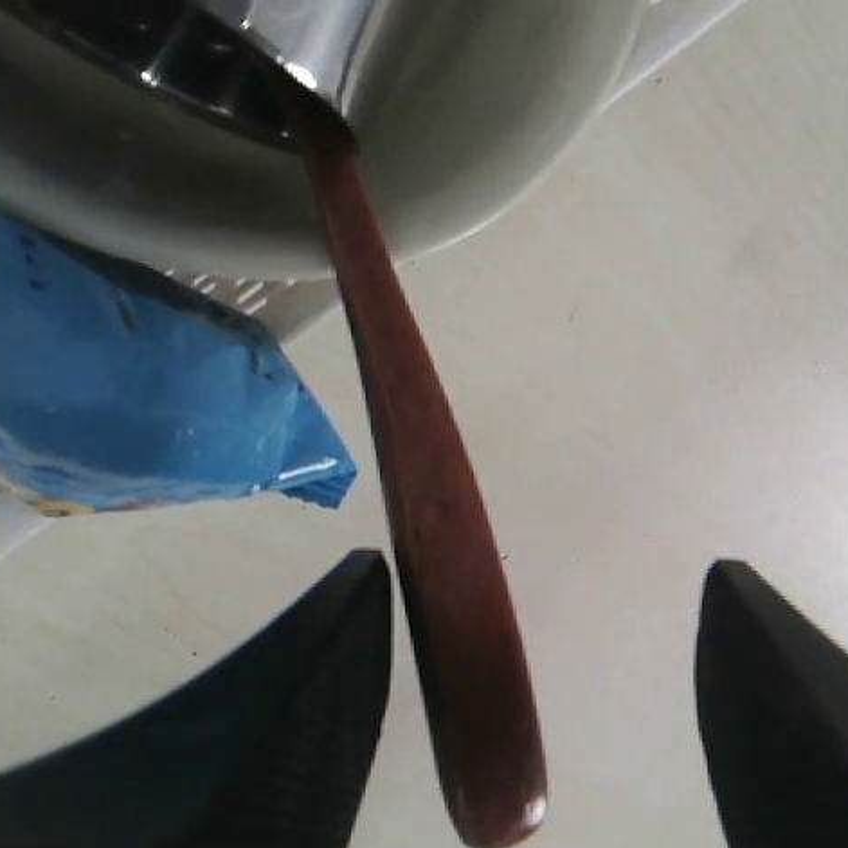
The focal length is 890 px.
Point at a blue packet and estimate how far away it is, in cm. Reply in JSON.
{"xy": [114, 387], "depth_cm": 11.3}
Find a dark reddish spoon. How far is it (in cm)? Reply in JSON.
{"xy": [461, 616], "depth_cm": 11.4}
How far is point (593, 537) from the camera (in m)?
0.316
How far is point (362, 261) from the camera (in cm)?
12.5
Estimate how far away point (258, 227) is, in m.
0.130
